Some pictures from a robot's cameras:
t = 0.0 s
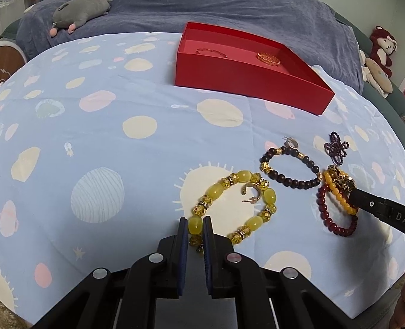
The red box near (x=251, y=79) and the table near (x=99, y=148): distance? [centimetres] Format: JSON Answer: {"answer_cm": 19.7}
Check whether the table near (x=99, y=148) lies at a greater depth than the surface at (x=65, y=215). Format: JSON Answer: {"answer": true}
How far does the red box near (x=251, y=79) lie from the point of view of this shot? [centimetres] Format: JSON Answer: {"answer_cm": 21.7}
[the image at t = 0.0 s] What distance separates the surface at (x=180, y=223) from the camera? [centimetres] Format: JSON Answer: {"answer_cm": 10.7}
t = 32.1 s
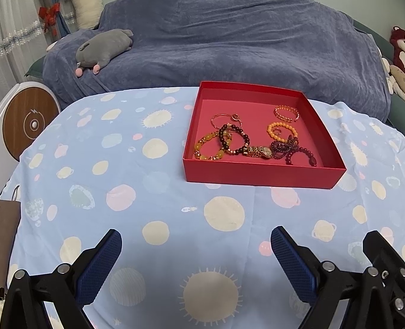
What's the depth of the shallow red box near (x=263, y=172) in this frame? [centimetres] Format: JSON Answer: {"answer_cm": 23.5}
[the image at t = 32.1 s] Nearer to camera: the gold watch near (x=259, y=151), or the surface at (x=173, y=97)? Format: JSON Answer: {"answer": "gold watch near (x=259, y=151)"}
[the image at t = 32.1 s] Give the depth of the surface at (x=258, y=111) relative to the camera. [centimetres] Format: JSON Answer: {"answer_cm": 38.5}
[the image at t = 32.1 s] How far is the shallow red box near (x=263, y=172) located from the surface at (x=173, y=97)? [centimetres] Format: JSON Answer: {"answer_cm": 31.2}
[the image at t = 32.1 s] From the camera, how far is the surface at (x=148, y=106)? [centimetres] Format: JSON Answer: {"answer_cm": 41.9}
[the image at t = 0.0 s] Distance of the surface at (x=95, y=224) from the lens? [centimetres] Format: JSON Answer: {"answer_cm": 11.2}
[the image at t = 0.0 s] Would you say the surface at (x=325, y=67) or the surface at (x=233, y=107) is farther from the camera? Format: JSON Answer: {"answer": "surface at (x=325, y=67)"}
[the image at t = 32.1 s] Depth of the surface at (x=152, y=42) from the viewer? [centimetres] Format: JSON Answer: {"answer_cm": 106.4}
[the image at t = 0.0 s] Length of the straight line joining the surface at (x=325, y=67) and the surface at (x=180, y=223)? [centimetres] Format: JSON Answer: {"answer_cm": 120.8}
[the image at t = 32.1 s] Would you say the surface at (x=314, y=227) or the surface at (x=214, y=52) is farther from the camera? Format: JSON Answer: {"answer": "surface at (x=214, y=52)"}
